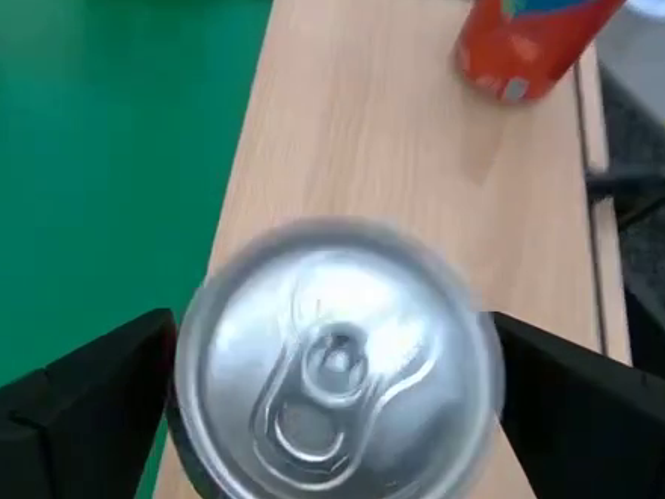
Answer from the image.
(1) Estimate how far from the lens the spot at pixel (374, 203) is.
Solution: about 10.7 inches
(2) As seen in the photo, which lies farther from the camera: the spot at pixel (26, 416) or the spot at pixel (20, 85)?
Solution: the spot at pixel (20, 85)
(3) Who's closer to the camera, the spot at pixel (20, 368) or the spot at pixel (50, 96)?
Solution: the spot at pixel (20, 368)
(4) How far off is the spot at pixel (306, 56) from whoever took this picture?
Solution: about 12.1 inches
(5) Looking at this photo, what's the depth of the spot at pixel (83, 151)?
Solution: about 12.3 inches
